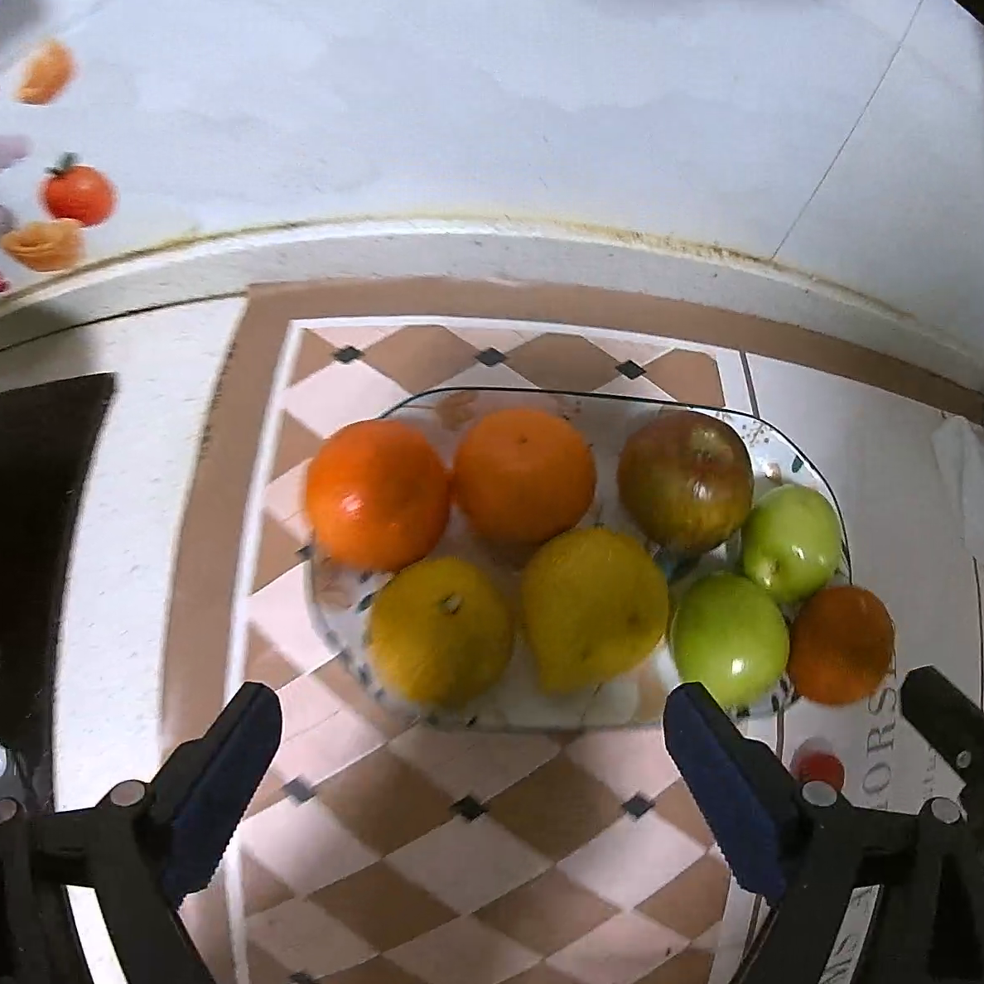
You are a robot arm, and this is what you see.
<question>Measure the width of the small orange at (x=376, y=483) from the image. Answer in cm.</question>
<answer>5.8 cm.</answer>
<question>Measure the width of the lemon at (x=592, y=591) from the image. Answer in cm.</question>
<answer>5.6 cm.</answer>
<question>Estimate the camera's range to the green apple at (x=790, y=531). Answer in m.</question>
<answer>0.190 m.</answer>
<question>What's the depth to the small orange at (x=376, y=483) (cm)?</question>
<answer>18.6 cm.</answer>
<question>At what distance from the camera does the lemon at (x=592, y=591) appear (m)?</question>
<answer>0.173 m.</answer>
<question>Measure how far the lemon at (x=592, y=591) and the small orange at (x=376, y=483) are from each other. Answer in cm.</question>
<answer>8.8 cm.</answer>
